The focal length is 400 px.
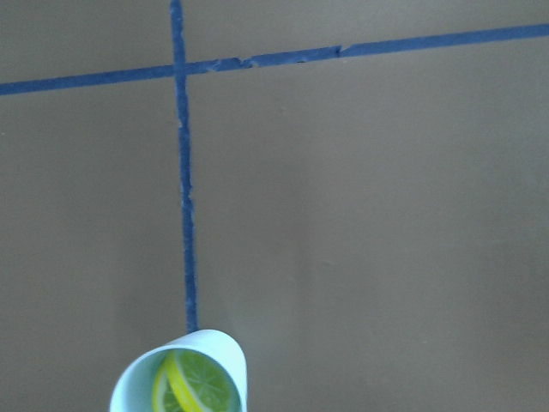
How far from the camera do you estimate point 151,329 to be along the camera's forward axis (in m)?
0.31

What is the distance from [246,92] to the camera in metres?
0.32

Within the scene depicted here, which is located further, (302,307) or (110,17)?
(110,17)

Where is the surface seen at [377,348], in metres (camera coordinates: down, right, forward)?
(0.108, 0.077, 0.300)

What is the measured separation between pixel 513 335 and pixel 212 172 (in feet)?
0.85

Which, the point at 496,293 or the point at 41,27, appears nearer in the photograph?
the point at 496,293

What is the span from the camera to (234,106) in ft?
1.04

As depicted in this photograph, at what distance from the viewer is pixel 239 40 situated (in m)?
0.32

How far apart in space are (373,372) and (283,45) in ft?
0.86

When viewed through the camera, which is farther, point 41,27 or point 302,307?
point 41,27

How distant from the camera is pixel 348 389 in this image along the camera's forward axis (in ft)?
0.98

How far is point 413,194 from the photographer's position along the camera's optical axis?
30.5 cm

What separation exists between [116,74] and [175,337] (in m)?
0.22

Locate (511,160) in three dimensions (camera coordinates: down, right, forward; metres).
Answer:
(-0.034, 0.181, 0.303)

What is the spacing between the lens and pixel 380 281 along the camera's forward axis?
0.30 m

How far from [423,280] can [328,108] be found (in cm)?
15.1

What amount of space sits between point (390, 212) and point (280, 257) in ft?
0.30

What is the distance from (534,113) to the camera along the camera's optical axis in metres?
0.30

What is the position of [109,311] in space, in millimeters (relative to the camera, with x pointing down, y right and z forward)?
(84, -131, 314)

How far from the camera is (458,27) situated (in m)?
0.31

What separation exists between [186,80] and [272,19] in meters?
0.09
